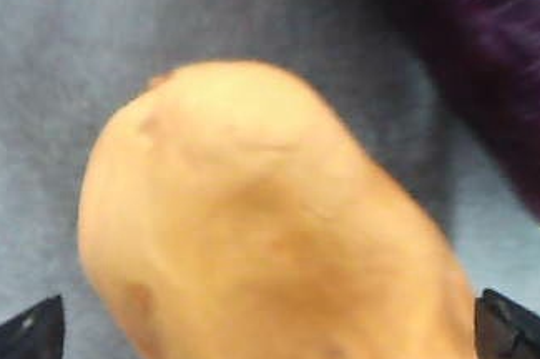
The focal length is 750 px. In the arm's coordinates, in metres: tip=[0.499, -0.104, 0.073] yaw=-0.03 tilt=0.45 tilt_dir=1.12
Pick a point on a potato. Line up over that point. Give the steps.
Potato: pixel (274, 281)
Going straight down, the gripper lands at: (271, 318)
Error right in the image ≈ 0.000 m
Error up in the image ≈ 0.006 m
Image right, in the arm's axes = (cos(yaw), sin(yaw)) = (cos(-0.03), sin(-0.03)) = (1.000, -0.030)
Image up, in the arm's axes = (-sin(yaw), cos(yaw)) = (0.030, 1.000)
Move = error right × image right + error up × image up = 0.000 × (1.000, -0.030) + 0.006 × (0.030, 1.000) = (0.000, 0.006) m
New position = tip + move = (0.499, -0.104) + (0.000, 0.006) = (0.499, -0.098) m
Length of the move = √(0.000² + 0.006²) = 0.006 m
Lined up to begin with (within 0.02 m)? 0.006 < 0.02, so yes
